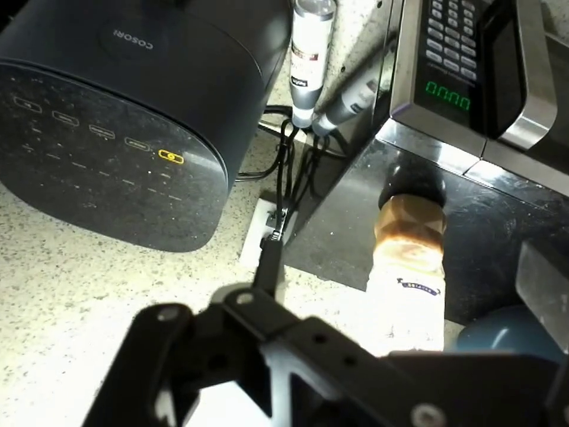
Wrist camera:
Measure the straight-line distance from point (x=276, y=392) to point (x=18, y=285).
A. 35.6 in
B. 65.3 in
A.
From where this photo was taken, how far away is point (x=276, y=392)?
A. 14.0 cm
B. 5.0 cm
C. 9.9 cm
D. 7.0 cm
C.
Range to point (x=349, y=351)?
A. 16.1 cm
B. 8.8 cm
B.
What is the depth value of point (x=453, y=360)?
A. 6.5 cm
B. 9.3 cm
B.
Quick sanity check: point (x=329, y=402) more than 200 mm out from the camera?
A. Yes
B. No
B.
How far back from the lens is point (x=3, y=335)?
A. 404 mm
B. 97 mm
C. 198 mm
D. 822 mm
D.
